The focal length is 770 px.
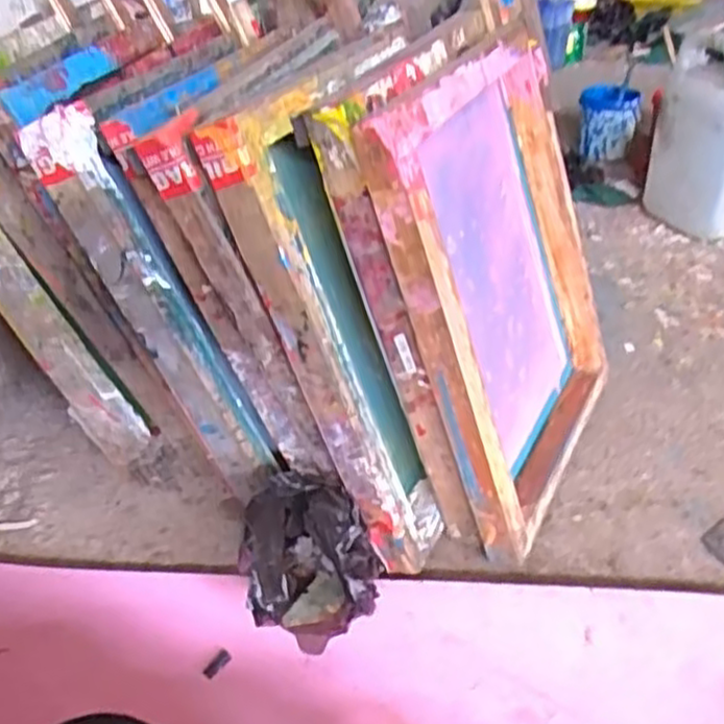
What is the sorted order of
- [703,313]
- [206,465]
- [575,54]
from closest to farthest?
[206,465] → [703,313] → [575,54]

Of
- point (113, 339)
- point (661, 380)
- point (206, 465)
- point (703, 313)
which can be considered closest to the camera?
point (113, 339)

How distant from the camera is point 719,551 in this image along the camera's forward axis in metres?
0.782

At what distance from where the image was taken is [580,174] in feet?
4.731

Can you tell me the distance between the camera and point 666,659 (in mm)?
665

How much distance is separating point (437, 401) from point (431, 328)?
0.270 feet

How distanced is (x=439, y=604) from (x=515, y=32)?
0.558 m

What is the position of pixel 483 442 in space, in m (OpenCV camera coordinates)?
(0.111, 0.074, 0.701)

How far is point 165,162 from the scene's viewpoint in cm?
58.9

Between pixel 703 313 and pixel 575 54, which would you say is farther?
pixel 575 54

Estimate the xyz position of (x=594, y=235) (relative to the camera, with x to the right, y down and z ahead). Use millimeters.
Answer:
(396, -216, 1313)

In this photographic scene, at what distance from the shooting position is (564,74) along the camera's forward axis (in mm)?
2032

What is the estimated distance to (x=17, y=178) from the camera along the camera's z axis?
693mm

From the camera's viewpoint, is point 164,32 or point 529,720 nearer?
point 529,720

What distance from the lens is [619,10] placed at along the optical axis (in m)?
2.165

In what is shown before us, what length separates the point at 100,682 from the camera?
26.46 inches

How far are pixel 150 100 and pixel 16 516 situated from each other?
1.539 feet

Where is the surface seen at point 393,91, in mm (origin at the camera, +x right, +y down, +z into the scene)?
(27, -227, 646)

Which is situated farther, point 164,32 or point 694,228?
point 694,228

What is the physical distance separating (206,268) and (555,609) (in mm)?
434

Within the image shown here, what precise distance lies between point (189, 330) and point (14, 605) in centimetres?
30.8

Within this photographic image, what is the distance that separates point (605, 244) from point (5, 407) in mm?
944

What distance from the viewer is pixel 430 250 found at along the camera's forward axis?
619 mm
